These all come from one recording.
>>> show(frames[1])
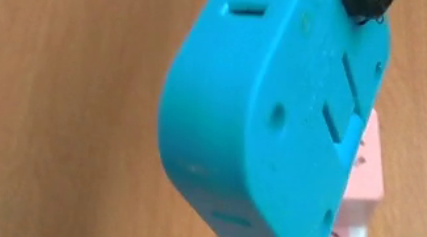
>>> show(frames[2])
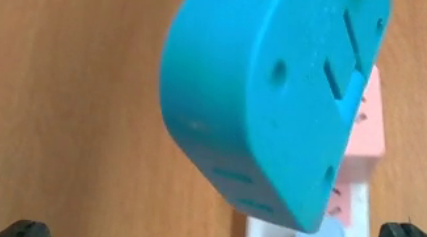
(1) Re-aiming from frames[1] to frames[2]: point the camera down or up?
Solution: down
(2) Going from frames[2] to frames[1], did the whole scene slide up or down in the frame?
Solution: down
